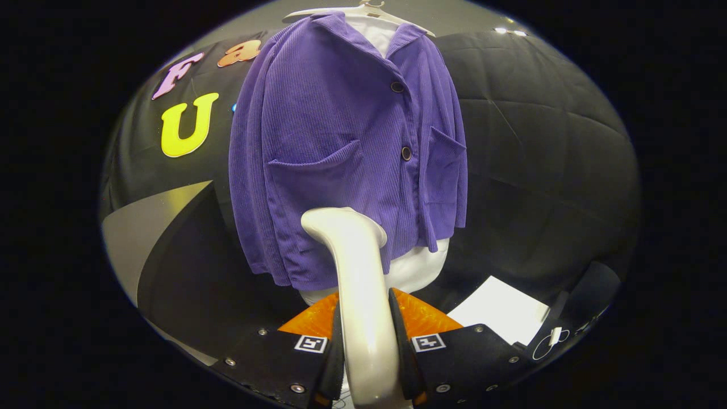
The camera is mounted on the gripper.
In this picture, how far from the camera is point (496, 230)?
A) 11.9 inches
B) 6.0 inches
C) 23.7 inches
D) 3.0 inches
C) 23.7 inches
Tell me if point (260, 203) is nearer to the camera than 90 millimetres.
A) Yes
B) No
B) No
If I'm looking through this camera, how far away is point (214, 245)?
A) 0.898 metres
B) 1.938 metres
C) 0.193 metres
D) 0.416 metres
C) 0.193 metres
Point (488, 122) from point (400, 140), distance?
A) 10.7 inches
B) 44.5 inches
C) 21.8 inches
C) 21.8 inches
